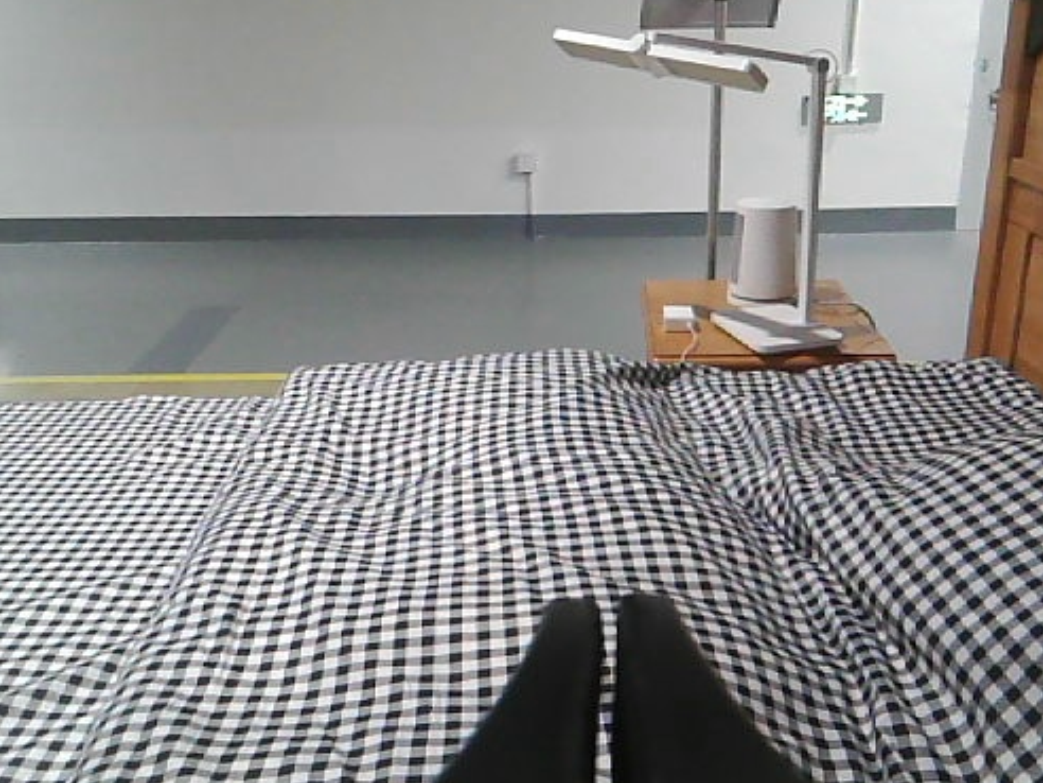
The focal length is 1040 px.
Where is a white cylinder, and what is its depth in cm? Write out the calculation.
Position in the image: (768, 223)
Endpoints: (762, 301), (767, 199)
Size in pixels = sqrt((767 - 762)^2 + (301 - 199)^2) = 102 px
True size: about 18.5 cm
Depth = focal length * true size / size in pixels = 1040 * 18.5 / 102 = 188.6 cm
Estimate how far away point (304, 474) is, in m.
1.163
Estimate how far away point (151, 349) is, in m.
3.382
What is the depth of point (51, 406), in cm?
153.7
